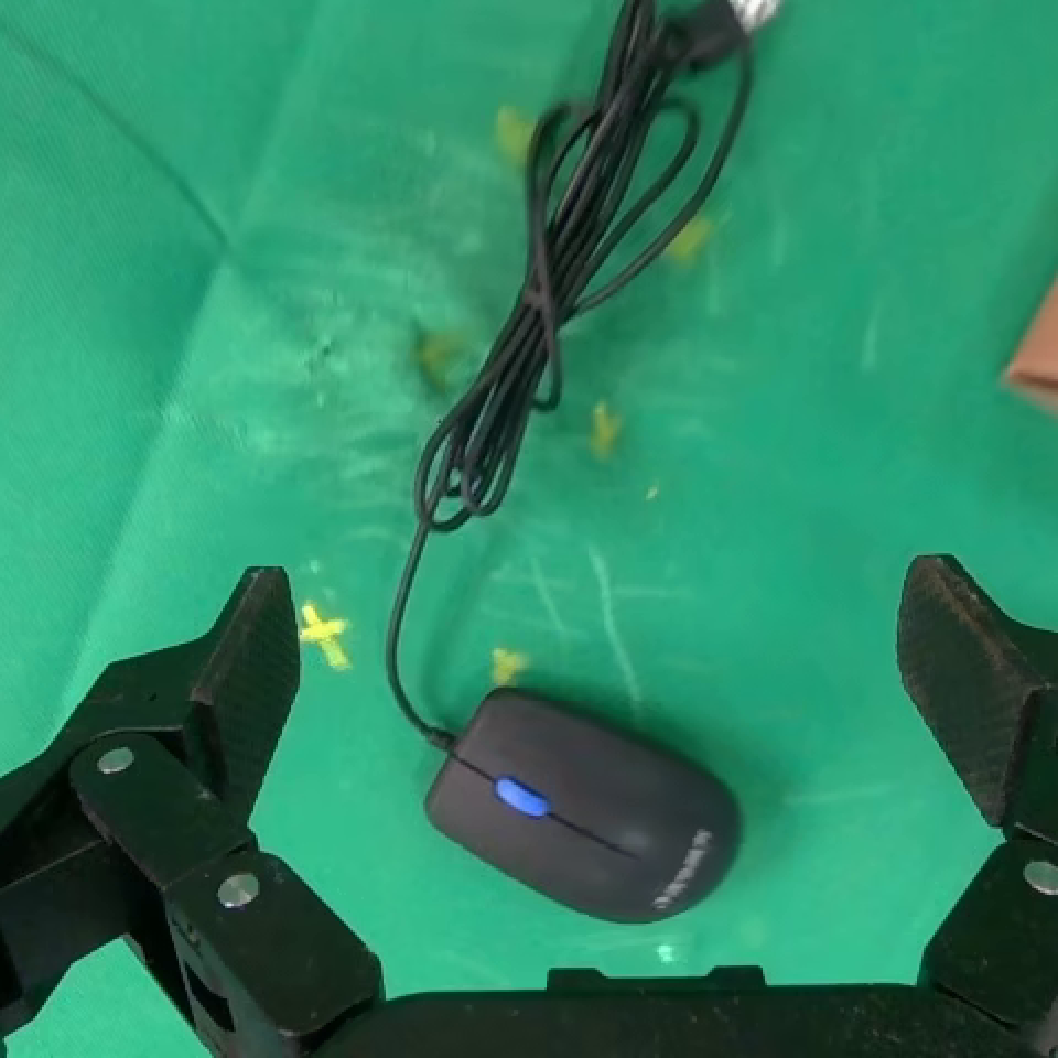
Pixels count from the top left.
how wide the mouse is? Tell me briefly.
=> Around 6.1 cm, I'd say.
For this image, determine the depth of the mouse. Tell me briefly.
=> 30.4 cm or so.
